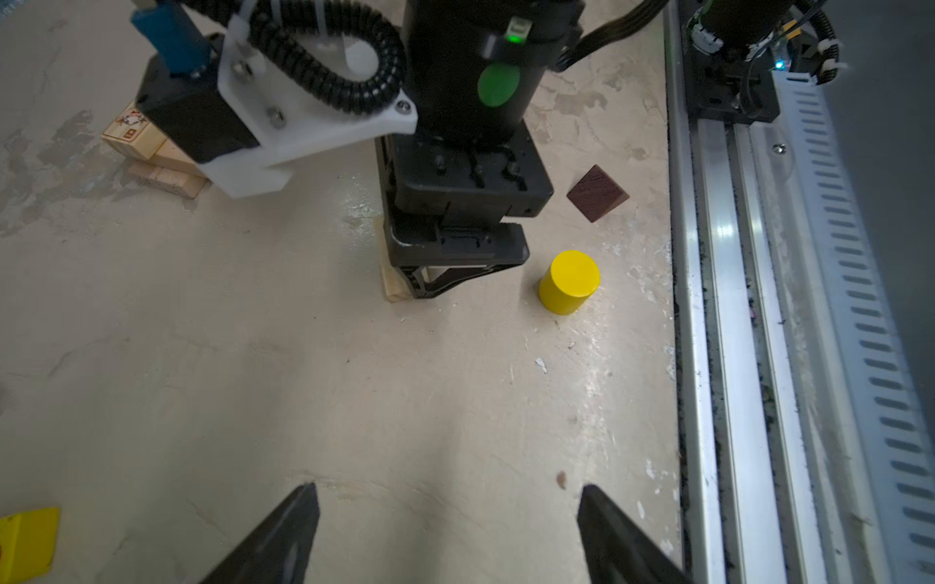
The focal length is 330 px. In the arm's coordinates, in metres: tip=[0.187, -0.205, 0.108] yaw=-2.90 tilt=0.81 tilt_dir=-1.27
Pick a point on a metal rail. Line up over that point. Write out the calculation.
Metal rail: at (734, 303)
Where the gripper would land: (457, 437)
Offset right in the picture ≈ 0.192 m
Offset up in the picture ≈ 0.076 m
Picture right, in the arm's axes = (cos(yaw), sin(yaw)) = (cos(-2.90), sin(-2.90)) = (-0.971, -0.239)
Picture up, in the arm's axes = (-sin(yaw), cos(yaw)) = (0.239, -0.971)
Move = offset right * picture right + offset up * picture up = 0.192 * (-0.971, -0.239) + 0.076 * (0.239, -0.971) = (-0.168, -0.120) m
Target = tip + move = (0.187, -0.205) + (-0.168, -0.120) = (0.019, -0.325) m
Length of the move = sqrt((-0.168)^2 + (-0.120)^2) = 0.206 m
Already lined up (within 0.02 m)? 0.206 >= 0.02, so no
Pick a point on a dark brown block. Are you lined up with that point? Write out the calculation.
Dark brown block: at (596, 192)
Where the gripper would land: (457, 437)
Offset right in the picture ≈ 0.109 m
Offset up in the picture ≈ 0.157 m
Picture right, in the arm's axes = (cos(yaw), sin(yaw)) = (cos(-2.90), sin(-2.90)) = (-0.971, -0.239)
Picture up, in the arm's axes = (-sin(yaw), cos(yaw)) = (0.239, -0.971)
Move = offset right * picture right + offset up * picture up = 0.109 * (-0.971, -0.239) + 0.157 * (0.239, -0.971) = (-0.068, -0.178) m
Target = tip + move = (0.187, -0.205) + (-0.068, -0.178) = (0.119, -0.383) m
Length of the move = sqrt((-0.068)^2 + (-0.178)^2) = 0.191 m
Lined up (within 0.02 m)? 0.191 >= 0.02, so no
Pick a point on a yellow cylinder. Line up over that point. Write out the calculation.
Yellow cylinder: at (569, 281)
Where the gripper would land: (457, 437)
Offset right in the picture ≈ 0.071 m
Offset up in the picture ≈ 0.082 m
Picture right, in the arm's axes = (cos(yaw), sin(yaw)) = (cos(-2.90), sin(-2.90)) = (-0.971, -0.239)
Picture up, in the arm's axes = (-sin(yaw), cos(yaw)) = (0.239, -0.971)
Move = offset right * picture right + offset up * picture up = 0.071 * (-0.971, -0.239) + 0.082 * (0.239, -0.971) = (-0.049, -0.097) m
Target = tip + move = (0.187, -0.205) + (-0.049, -0.097) = (0.138, -0.302) m
Length of the move = sqrt((-0.049)^2 + (-0.097)^2) = 0.109 m
Already lined up (within 0.02 m)? 0.109 >= 0.02, so no
